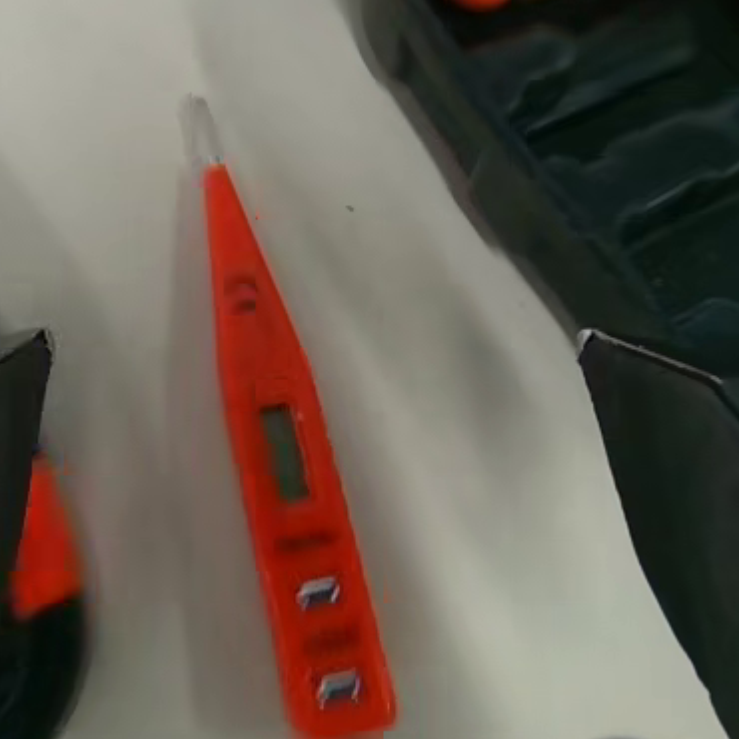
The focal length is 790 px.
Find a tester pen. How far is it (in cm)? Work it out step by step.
Position in the image: (274, 456)
Endpoints: (227, 429), (320, 406)
Apparent span = √((320 - 227)² + (429 - 406)²) = 96 px
Real span ≈ 1.7 cm
Distance from the camera = focal length · real span / apparent span = 790 · 1.7 / 96 = 14.0 cm
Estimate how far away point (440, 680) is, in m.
0.134
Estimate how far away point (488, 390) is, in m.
0.149
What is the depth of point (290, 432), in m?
0.135
